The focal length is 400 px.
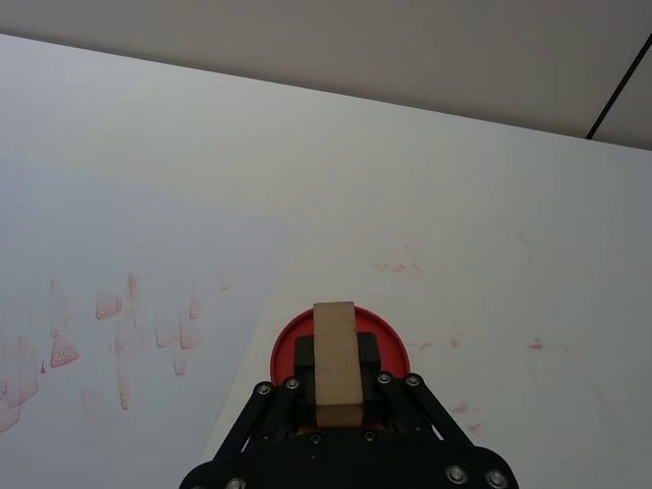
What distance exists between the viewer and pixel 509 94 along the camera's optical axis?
361 millimetres

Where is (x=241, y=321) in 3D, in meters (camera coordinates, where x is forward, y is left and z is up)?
(0.213, 0.046, -0.041)

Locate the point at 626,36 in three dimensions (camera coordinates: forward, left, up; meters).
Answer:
(0.313, -0.235, 0.164)

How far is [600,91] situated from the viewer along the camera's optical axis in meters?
0.34

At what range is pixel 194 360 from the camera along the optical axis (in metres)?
0.20

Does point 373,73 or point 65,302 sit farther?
point 373,73

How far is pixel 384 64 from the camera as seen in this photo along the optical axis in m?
0.36

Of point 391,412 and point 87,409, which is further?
point 87,409

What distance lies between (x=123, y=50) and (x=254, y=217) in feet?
0.91

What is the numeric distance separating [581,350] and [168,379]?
0.22 metres

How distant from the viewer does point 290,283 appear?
23.2cm

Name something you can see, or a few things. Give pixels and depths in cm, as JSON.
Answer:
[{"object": "stamp", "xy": [336, 362], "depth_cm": 15.0}]

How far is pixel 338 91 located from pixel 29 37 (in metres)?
0.33

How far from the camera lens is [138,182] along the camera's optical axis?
273 millimetres

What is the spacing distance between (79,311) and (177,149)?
0.14 meters

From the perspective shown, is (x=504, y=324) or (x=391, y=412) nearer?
(x=391, y=412)

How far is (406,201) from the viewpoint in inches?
11.23

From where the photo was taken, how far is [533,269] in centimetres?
25.4
